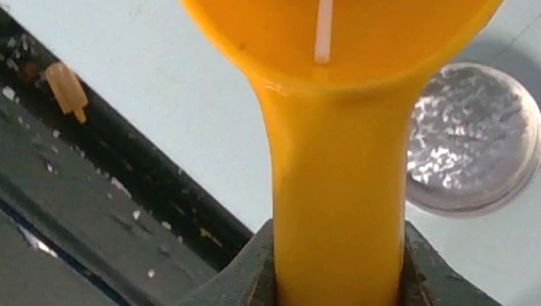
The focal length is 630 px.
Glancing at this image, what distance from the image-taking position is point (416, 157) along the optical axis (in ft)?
1.10

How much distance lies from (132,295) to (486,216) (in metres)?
0.21

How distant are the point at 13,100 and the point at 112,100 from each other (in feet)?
0.18

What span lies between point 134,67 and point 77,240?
111 mm

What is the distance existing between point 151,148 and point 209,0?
0.920 feet

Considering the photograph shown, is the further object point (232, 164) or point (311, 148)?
point (232, 164)

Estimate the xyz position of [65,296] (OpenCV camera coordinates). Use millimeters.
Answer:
(-122, 87, 393)

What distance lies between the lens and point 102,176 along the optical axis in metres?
0.37

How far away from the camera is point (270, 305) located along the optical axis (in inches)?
4.15

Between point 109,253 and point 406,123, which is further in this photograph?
point 109,253

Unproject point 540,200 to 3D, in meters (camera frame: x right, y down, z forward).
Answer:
(0.151, 0.027, 0.335)

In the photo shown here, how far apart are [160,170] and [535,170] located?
212 mm

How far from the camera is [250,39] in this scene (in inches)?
3.87

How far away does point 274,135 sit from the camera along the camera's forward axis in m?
0.10

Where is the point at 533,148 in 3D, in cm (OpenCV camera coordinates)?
(14.0, -0.2, 32.0)

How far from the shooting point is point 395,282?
0.10m

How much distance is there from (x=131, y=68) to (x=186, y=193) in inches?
3.13

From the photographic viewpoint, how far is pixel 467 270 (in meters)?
0.35

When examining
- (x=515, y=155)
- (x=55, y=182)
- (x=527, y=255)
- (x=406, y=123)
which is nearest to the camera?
(x=406, y=123)

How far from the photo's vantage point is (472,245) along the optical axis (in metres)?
0.35

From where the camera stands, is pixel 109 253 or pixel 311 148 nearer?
pixel 311 148

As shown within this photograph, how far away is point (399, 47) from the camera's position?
3.73 inches

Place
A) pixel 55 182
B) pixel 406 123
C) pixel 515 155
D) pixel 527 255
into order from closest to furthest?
pixel 406 123 < pixel 515 155 < pixel 527 255 < pixel 55 182
